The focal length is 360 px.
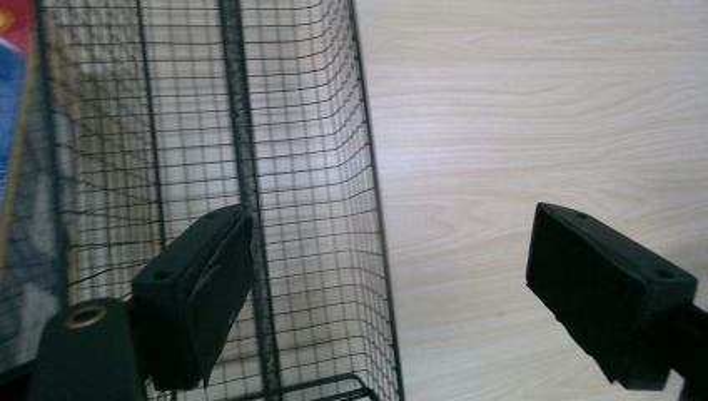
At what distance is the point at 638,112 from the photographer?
1.345 feet

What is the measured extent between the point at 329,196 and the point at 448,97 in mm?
153

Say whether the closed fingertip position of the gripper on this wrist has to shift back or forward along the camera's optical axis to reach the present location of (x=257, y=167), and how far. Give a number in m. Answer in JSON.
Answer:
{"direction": "forward", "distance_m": 0.192}

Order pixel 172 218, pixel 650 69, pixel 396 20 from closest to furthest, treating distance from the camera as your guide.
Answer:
pixel 172 218 → pixel 396 20 → pixel 650 69

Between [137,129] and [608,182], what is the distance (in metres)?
0.463

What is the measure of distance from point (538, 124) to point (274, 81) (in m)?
0.269

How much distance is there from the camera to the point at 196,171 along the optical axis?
294 millimetres

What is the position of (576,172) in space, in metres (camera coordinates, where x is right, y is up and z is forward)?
(0.237, 0.030, 0.383)

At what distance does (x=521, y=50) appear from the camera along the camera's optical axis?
1.240 ft

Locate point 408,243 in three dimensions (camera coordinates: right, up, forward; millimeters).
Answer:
(49, -39, 332)

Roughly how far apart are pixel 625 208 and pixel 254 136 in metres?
0.397

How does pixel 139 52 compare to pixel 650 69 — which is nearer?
pixel 139 52

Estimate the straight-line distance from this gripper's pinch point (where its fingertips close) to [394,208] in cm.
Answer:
22.0

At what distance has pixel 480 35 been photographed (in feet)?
1.203

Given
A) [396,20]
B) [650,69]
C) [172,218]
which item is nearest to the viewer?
[172,218]

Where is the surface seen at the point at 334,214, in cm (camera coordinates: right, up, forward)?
(-1.7, -1.2, 31.9)

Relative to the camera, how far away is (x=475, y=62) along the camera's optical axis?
1.190ft

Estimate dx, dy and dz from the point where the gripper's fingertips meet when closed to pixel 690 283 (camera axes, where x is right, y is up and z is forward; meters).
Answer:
(0.047, -0.006, -0.053)

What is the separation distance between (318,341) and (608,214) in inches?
13.09

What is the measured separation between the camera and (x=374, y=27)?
1.114 ft

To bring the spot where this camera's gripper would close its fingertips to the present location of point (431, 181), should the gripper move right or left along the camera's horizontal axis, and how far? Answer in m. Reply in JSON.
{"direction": "right", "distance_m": 0.063}

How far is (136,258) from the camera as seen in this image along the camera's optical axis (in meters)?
0.280

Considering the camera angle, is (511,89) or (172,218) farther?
(511,89)

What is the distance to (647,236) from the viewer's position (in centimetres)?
39.9

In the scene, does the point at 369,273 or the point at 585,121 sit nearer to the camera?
the point at 369,273

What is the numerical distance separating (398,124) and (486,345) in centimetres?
22.3

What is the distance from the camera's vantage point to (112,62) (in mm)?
282
